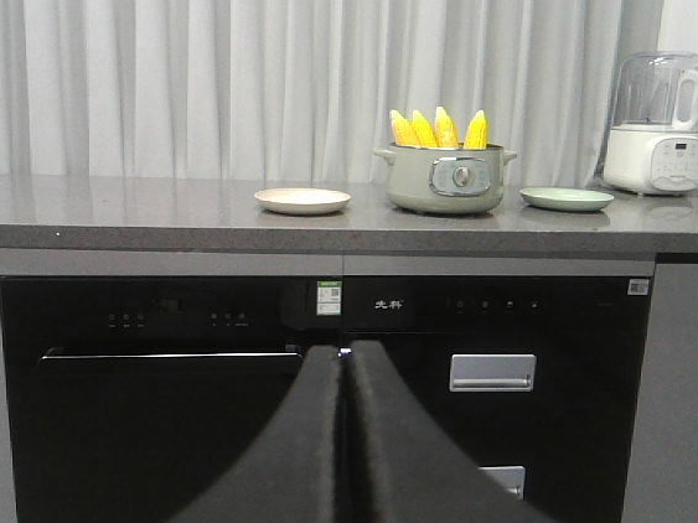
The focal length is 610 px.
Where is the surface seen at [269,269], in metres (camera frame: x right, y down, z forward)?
(-0.141, 0.014, 1.091)

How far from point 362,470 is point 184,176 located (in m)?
1.652

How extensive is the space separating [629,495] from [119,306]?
3.504ft

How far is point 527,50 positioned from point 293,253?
962 mm

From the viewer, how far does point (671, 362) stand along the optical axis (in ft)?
4.008

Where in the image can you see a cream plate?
(303, 201)

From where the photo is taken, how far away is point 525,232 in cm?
111.1

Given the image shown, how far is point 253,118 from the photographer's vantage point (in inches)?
64.17

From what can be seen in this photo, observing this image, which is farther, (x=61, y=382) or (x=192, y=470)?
(x=192, y=470)

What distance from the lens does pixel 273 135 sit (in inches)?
65.51

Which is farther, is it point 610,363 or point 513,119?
point 513,119

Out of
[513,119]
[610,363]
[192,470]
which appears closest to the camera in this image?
[192,470]

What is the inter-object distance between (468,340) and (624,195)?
716 mm

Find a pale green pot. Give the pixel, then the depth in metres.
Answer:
[444, 177], 1.169 metres

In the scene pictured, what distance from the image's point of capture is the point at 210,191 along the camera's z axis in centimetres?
143.5

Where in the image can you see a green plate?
(568, 198)

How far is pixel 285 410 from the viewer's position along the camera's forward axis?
0.091 m

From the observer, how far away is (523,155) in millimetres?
1726

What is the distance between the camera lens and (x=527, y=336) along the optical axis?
1180mm

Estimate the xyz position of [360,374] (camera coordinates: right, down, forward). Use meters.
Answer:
(0.002, 0.019, 0.106)
